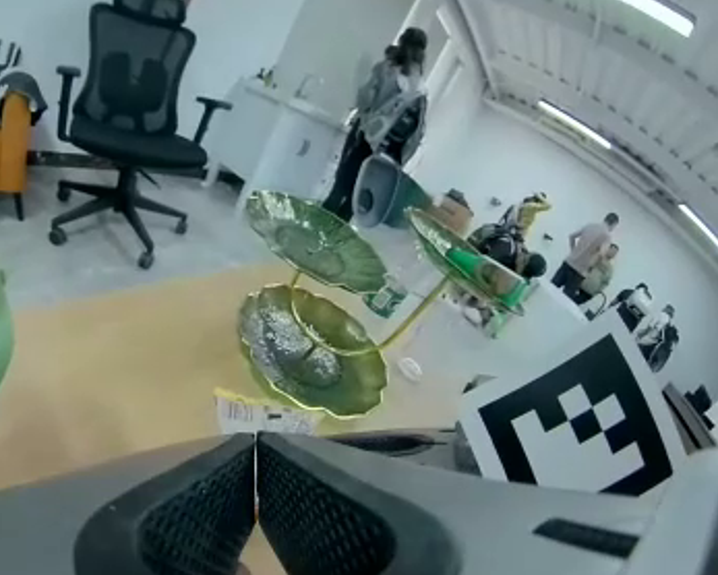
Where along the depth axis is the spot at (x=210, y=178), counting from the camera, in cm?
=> approx. 201.2 cm
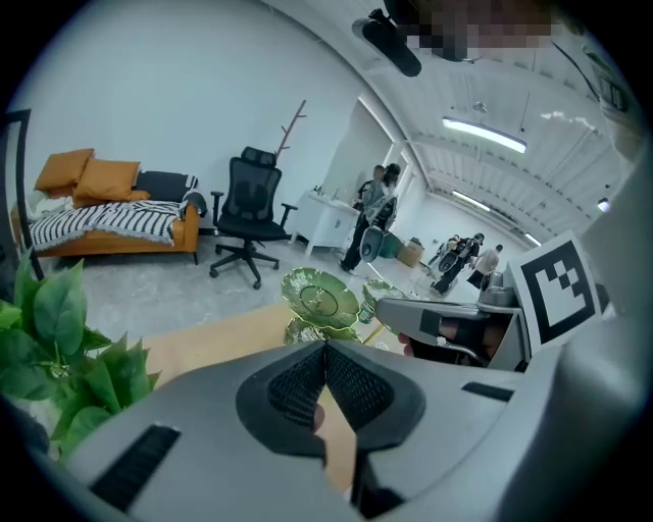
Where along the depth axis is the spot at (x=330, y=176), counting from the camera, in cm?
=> approx. 219.9 cm
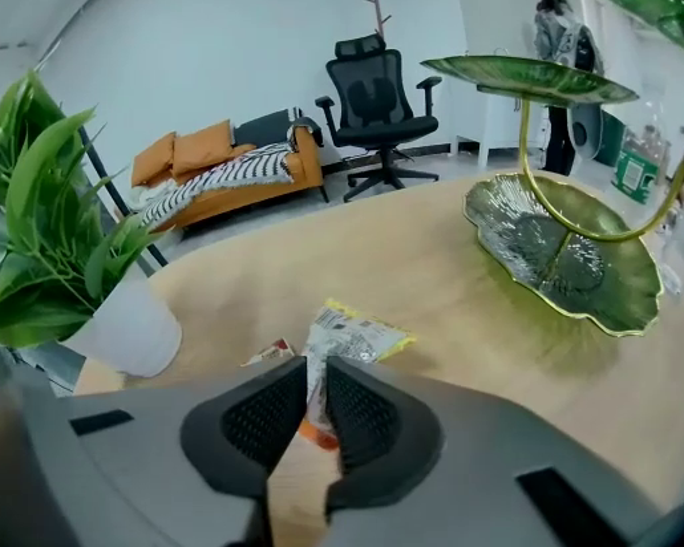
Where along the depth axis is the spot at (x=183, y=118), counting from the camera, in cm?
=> approx. 112.2 cm
